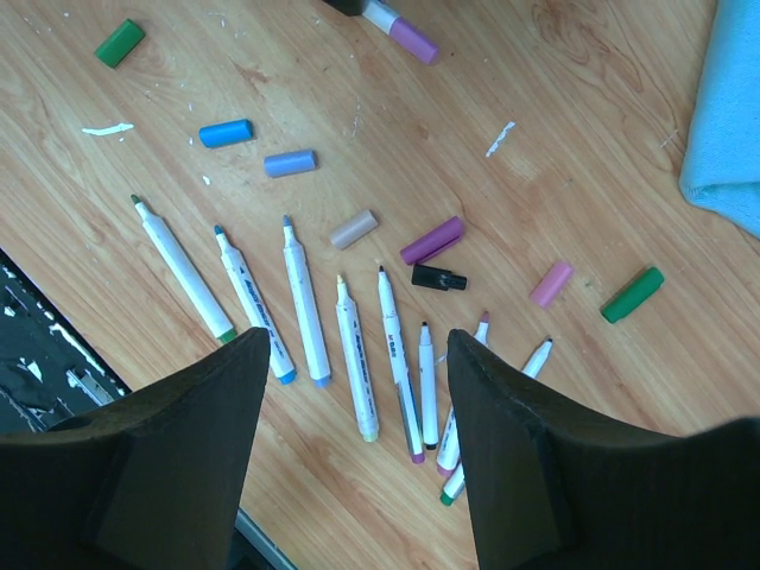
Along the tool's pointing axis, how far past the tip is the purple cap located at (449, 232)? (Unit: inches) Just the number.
5

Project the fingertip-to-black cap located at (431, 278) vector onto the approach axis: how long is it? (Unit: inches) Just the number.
4

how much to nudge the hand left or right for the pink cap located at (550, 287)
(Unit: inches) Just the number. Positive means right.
4

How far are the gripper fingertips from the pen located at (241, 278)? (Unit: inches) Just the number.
7

